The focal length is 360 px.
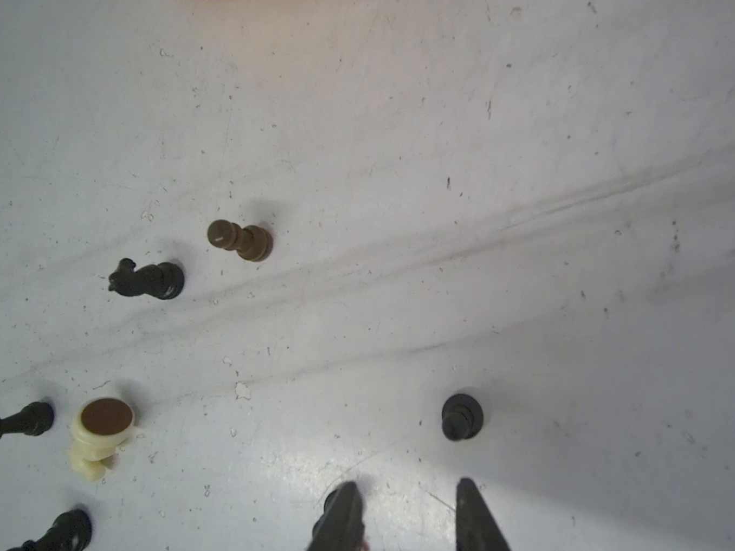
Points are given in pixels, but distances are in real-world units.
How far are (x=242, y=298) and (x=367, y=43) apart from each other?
0.12 metres

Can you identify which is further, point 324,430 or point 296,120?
point 296,120

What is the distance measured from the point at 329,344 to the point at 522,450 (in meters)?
0.09

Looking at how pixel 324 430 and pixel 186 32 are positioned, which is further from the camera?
pixel 186 32

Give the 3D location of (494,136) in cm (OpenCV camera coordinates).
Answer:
(5.2, -5.2, 14.5)

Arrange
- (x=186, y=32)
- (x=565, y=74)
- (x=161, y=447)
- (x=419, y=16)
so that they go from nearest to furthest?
(x=565, y=74)
(x=419, y=16)
(x=161, y=447)
(x=186, y=32)

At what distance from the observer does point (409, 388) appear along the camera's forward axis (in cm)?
14.6

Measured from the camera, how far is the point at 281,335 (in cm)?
17.1

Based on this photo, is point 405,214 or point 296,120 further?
point 296,120

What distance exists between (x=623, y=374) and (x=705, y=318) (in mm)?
31

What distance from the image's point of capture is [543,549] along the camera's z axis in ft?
0.40

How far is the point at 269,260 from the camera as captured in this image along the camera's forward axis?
0.583 ft

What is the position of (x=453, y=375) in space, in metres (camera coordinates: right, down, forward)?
(0.035, 0.037, 0.140)

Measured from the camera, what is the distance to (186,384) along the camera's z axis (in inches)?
7.37

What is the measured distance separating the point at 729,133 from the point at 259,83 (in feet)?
0.65

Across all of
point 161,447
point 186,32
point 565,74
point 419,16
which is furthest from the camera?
point 186,32

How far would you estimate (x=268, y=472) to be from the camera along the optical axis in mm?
165

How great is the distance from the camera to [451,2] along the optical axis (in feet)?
0.52

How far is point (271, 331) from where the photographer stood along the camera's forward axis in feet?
0.57

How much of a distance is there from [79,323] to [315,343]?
147 mm

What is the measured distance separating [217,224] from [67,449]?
158 millimetres

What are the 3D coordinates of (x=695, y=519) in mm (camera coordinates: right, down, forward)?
(108, 75, 105)

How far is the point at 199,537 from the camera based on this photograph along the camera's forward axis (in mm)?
174
